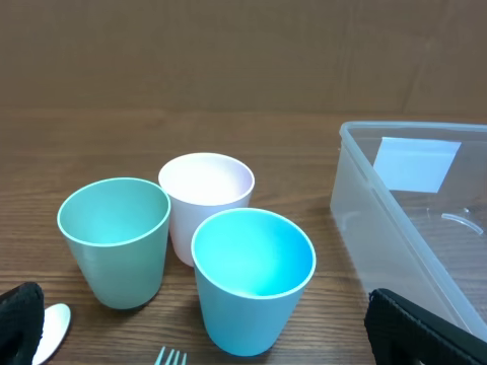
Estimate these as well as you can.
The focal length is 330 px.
> Along whichever side is longest, how long is the teal cup @ (x=113, y=214)? Reply in plain English.
9.9 centimeters, roughly.
> the teal cup @ (x=113, y=214) how wide
Reply in plain English.
It's about 6.6 centimeters across.
> I want to know how far the teal cup @ (x=113, y=214) is from the white spoon @ (x=57, y=313). Reply in plain English.
It comes to 8.6 centimeters.
